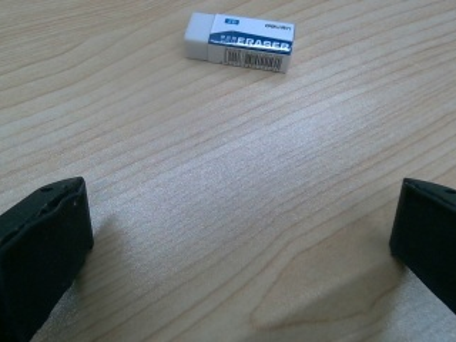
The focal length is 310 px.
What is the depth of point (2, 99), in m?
0.12
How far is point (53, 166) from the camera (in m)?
0.11
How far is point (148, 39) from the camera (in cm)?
13.6
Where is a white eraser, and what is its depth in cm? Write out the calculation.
Position in the image: (235, 40)
Endpoints: (186, 34), (290, 48)
Size in the image = √((290 − 186)² + (48 − 34)²) = 105 px
Real size ≈ 4.1 cm
Depth = focal length × real size / size in the image = 310 × 4.1 / 105 = 12.1 cm
